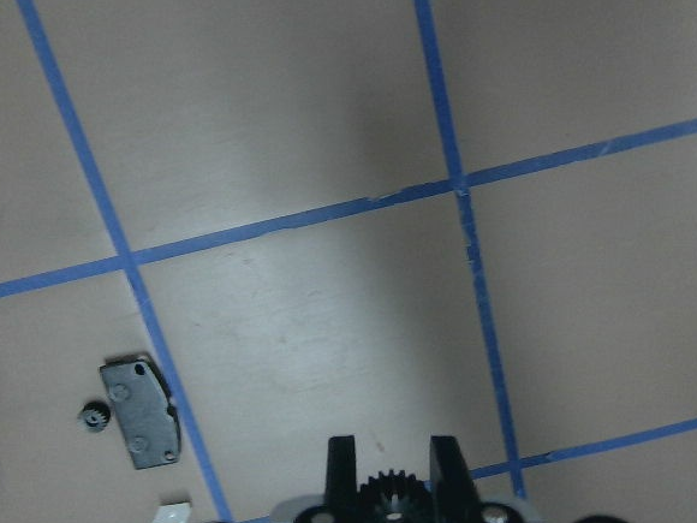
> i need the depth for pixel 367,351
Maybe 42.1 cm.
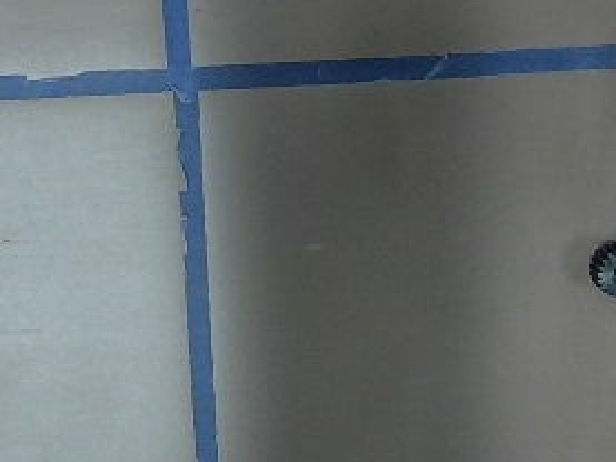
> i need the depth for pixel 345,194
Maybe 43.3 cm.
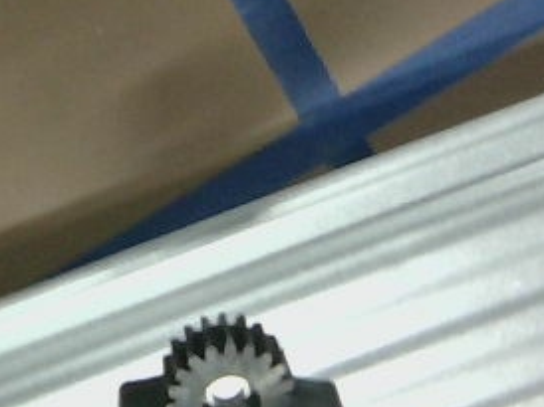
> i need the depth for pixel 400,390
Maybe 21.1 cm.
